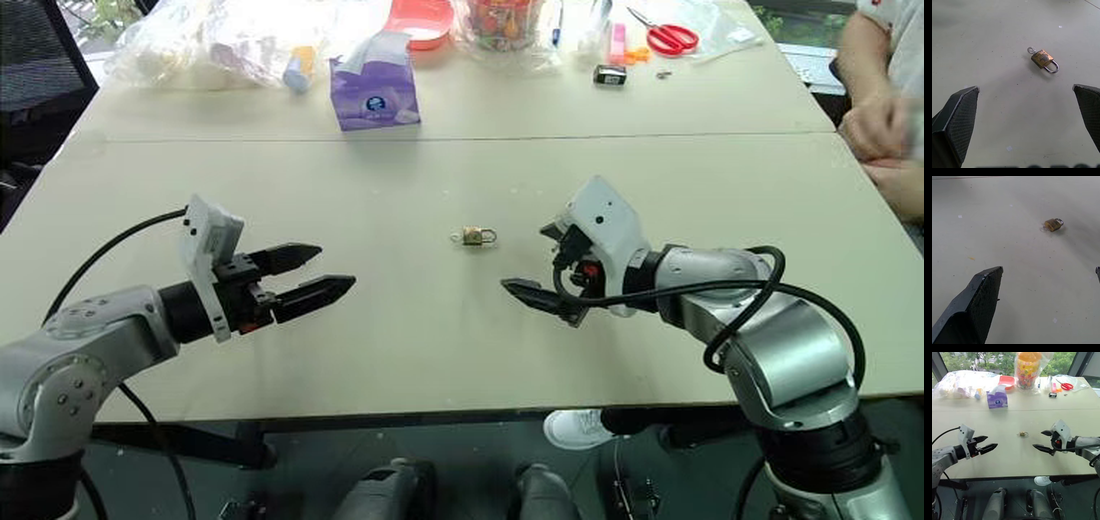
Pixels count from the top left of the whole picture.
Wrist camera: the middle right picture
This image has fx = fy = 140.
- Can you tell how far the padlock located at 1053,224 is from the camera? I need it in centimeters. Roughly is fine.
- From the lens, the padlock located at 1053,224 is about 24 centimeters away.
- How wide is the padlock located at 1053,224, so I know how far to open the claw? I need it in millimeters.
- Width-wise, the padlock located at 1053,224 comes in at 23 millimeters.
